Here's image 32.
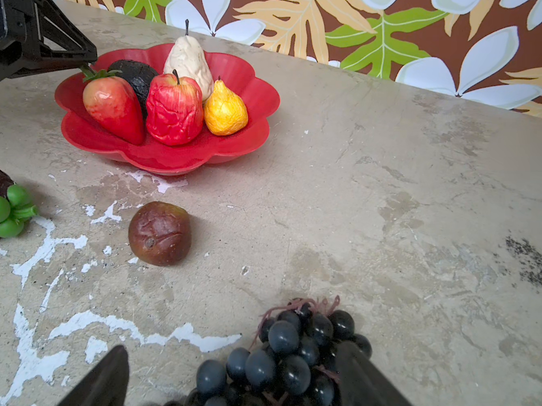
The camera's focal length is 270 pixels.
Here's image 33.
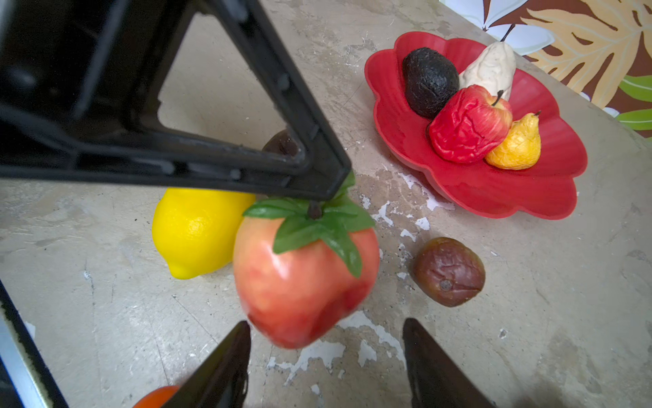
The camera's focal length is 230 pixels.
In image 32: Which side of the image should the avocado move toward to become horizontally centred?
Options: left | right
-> right
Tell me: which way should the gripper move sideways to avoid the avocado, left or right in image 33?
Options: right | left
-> left
